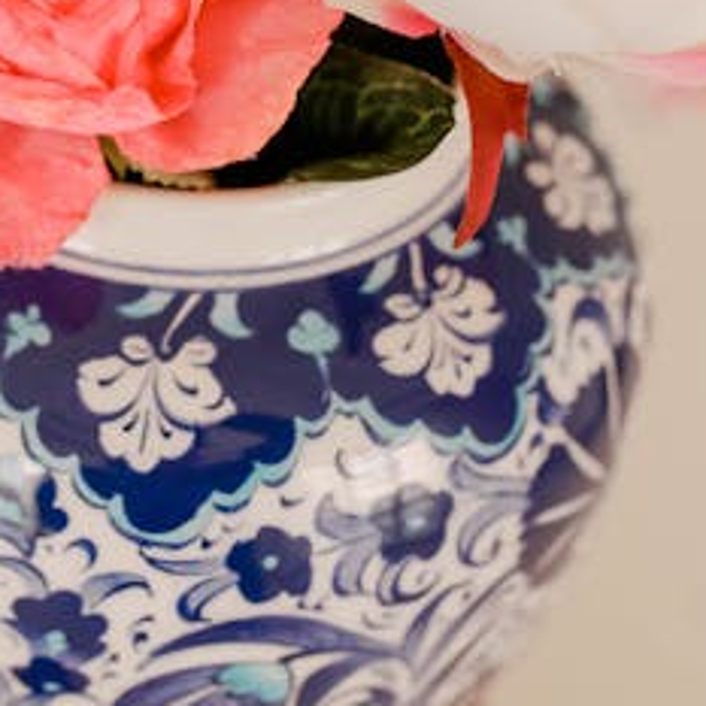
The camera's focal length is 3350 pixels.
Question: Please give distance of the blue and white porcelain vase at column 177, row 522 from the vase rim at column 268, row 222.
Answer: 5.7 centimeters

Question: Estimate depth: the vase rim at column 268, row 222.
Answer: 60.2 centimeters

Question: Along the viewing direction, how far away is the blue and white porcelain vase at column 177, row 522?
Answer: 60.5 centimeters

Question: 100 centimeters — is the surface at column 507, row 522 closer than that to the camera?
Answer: yes

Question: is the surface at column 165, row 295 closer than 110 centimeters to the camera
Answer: yes

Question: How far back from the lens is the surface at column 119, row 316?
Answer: 61.0 centimeters

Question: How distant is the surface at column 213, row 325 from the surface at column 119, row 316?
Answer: 1.7 centimeters

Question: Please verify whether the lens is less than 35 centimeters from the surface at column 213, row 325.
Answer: no

